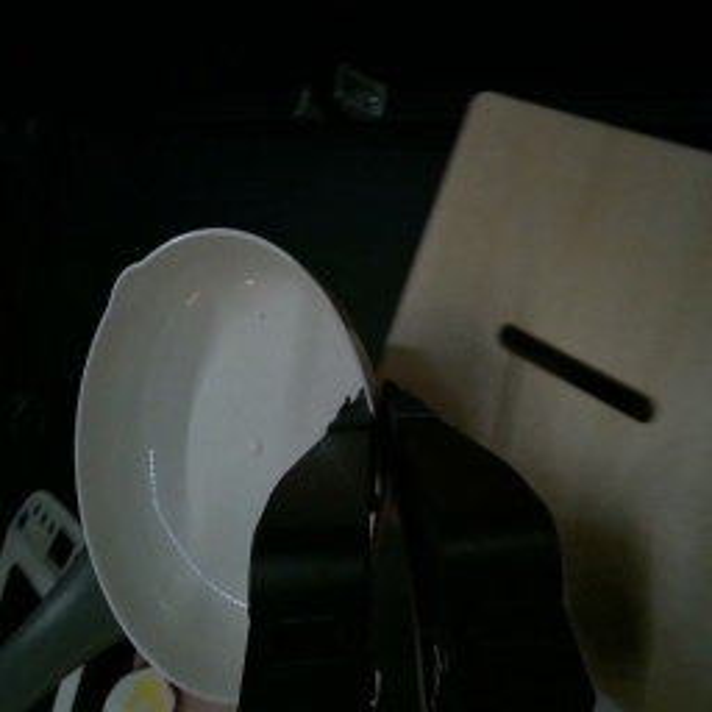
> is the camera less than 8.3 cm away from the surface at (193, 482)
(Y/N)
N
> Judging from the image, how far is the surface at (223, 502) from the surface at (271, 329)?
5.4 cm
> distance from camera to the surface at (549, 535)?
7.3 cm
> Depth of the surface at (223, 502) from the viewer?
16.7 cm
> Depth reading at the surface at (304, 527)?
7.6 cm
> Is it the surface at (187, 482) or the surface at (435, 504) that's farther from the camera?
the surface at (187, 482)
